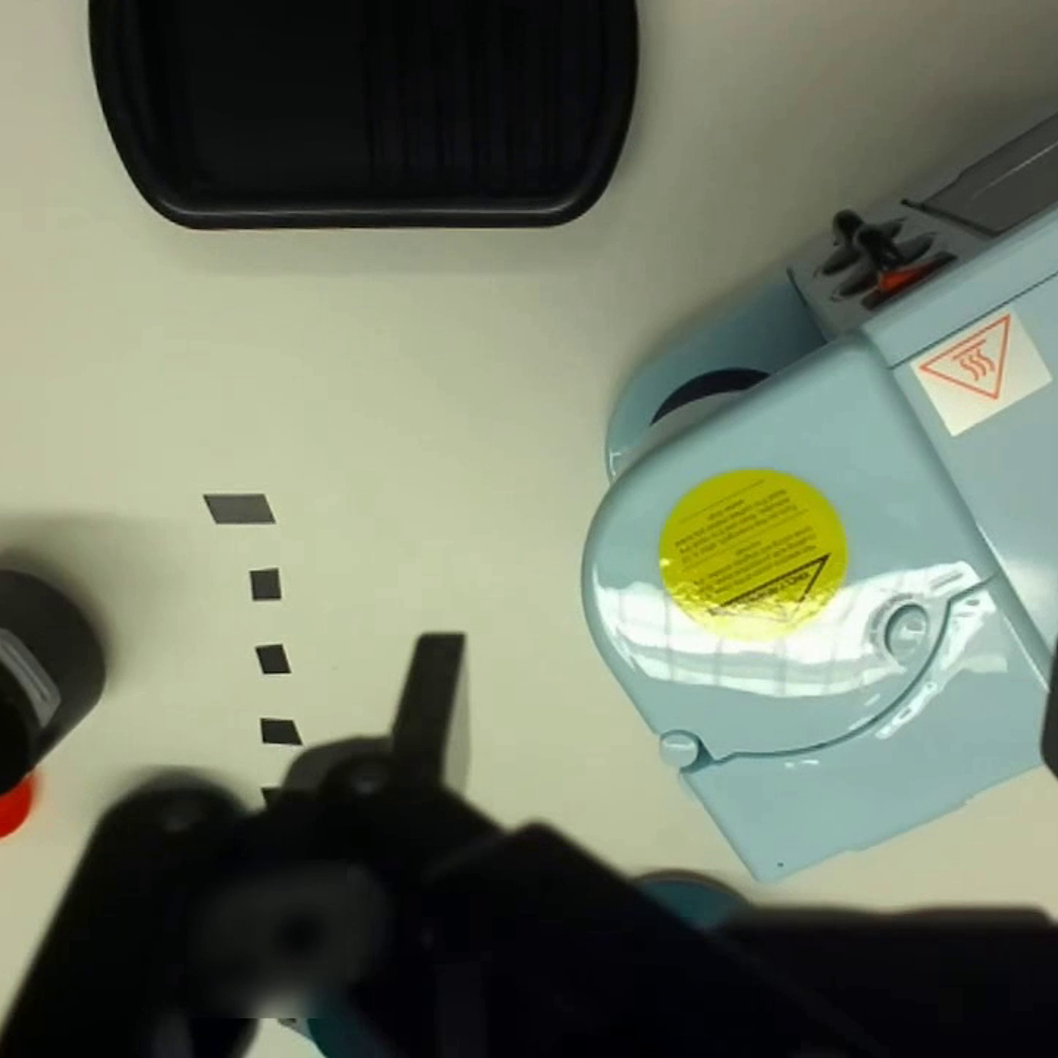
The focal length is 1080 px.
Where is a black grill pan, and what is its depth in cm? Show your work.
Pixel: (362, 197)
Edges: (105, 115), (631, 115)
Size in pixels = 631 − 105 = 526 px
True size ≈ 25.9 cm
Distance from the camera = focal length × true size / size in pixels = 1080 × 25.9 / 526 = 53.2 cm
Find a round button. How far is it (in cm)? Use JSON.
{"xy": [907, 632], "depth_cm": 37.6}
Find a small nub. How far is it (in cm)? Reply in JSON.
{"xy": [679, 750], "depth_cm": 40.7}
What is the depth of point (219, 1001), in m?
0.105
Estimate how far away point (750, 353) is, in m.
0.554
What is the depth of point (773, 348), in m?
0.552
